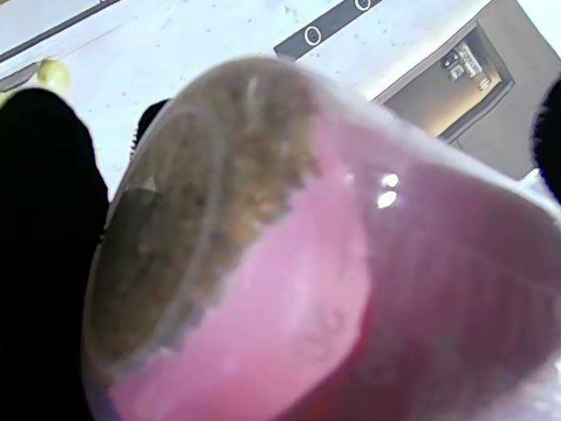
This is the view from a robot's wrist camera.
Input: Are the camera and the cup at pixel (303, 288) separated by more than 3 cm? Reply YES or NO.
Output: YES
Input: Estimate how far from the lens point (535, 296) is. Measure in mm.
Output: approximately 86 mm
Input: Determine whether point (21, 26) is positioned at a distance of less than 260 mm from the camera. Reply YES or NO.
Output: NO
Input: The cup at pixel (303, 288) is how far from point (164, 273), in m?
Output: approximately 0.021 m
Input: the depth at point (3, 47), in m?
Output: approximately 0.530 m
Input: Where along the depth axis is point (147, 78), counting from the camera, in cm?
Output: approximately 64.3 cm
